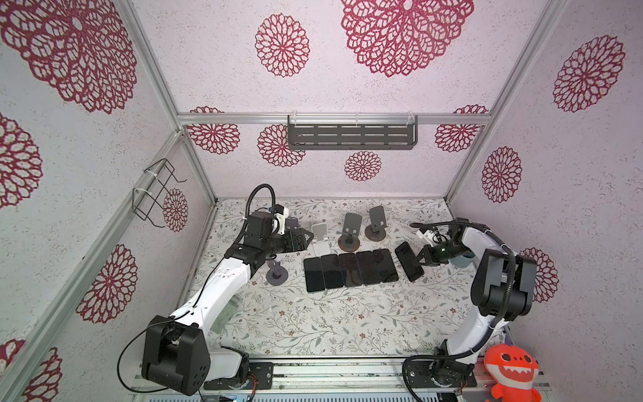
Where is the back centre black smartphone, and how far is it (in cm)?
(316, 283), 94.8 cm
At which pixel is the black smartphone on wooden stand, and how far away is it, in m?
(332, 268), 0.995 m
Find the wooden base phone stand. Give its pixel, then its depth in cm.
(349, 241), 106.1 cm
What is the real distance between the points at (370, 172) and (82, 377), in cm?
116.6
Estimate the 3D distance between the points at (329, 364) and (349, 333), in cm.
11.5
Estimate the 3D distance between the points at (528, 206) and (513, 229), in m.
0.098
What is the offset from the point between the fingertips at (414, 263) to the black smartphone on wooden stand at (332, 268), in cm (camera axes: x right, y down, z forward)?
-30.6, 3.2, 6.0
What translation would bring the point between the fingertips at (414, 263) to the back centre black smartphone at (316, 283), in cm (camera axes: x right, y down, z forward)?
-36.7, 8.0, 1.3
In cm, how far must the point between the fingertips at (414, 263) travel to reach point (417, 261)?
1.5
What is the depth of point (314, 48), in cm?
78.7
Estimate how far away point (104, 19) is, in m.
0.651
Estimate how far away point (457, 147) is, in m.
1.078
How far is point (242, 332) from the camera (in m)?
0.841
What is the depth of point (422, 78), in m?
0.857
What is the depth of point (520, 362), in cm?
70.1
